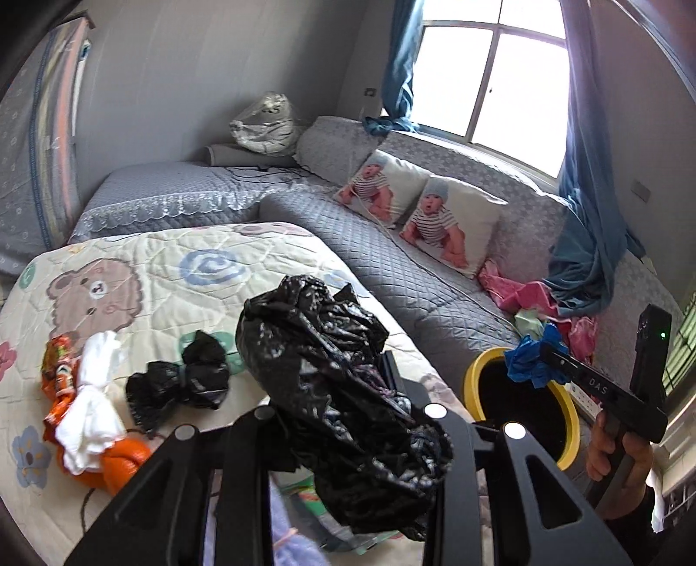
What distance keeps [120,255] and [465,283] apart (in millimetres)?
1044

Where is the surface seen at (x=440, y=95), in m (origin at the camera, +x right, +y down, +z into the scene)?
(0.685, -1.496, 1.493)

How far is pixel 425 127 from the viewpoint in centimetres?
163.4

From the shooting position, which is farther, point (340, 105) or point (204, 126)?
point (340, 105)

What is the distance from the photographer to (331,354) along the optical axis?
0.272 feet

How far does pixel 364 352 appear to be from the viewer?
0.308 ft

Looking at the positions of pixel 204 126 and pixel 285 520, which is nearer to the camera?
pixel 285 520

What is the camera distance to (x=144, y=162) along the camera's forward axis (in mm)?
1377

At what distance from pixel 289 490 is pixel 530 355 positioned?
0.818 ft

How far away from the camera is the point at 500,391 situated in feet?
1.479

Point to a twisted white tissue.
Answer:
(94, 405)

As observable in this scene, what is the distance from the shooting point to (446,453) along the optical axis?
6.2 centimetres

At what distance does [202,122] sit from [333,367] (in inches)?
88.71

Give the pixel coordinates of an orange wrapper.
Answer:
(124, 464)

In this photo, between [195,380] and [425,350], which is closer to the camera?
[195,380]

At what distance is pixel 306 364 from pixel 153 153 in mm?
2229

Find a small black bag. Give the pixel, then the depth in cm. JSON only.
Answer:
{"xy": [183, 383], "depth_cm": 20.7}

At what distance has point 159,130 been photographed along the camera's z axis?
1.310 m

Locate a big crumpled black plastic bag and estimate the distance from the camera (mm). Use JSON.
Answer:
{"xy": [331, 348], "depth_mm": 85}

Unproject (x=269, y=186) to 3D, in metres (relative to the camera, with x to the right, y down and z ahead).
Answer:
(-0.427, -0.596, 1.325)

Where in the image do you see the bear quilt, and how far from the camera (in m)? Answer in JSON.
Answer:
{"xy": [152, 261], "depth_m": 0.375}

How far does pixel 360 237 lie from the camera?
3.261ft

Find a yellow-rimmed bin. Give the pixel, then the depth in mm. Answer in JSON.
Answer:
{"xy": [474, 375], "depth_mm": 380}
